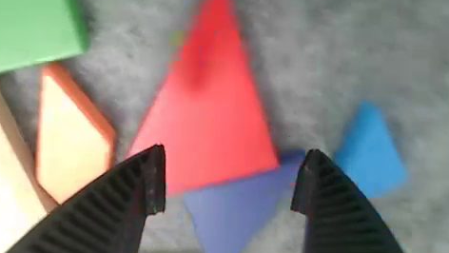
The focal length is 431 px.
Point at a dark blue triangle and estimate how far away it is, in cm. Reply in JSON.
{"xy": [236, 209], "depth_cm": 16.8}
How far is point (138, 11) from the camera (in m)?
0.14
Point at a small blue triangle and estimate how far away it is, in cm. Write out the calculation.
Position in the image: (370, 149)
Endpoints: (350, 121), (386, 194)
Span in the image = √((386 - 350)² + (194 - 121)²) = 81 px
True span ≈ 2.9 cm
Depth = focal length × true span / span in the image = 431 × 2.9 / 81 = 15.4 cm
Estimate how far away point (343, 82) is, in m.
0.14
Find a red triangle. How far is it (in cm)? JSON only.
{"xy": [206, 101], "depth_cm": 14.8}
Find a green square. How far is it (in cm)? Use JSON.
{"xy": [11, 4], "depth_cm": 13.0}
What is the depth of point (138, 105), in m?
0.15
